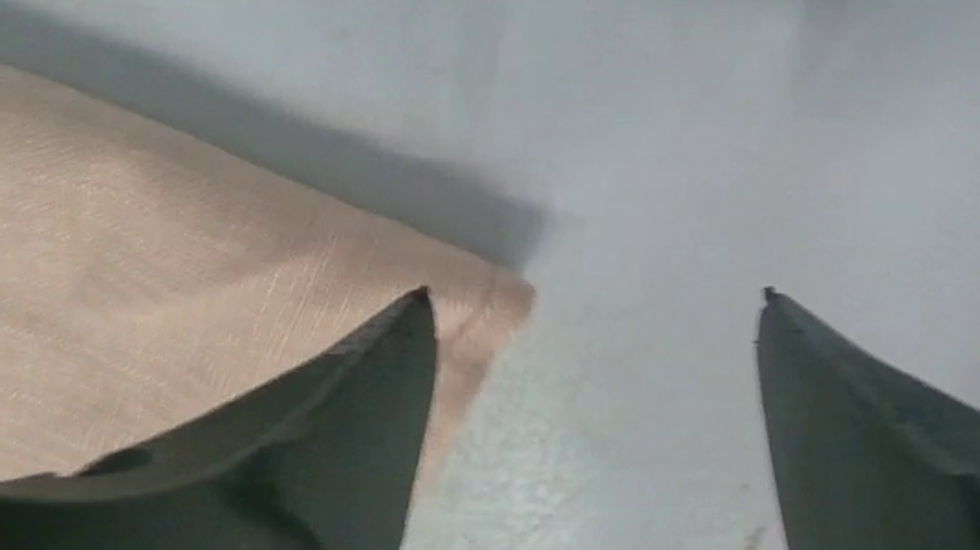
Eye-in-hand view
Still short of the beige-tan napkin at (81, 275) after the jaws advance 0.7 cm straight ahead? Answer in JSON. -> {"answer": true}
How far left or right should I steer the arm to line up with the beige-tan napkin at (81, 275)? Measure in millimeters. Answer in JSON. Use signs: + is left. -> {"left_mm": 113}
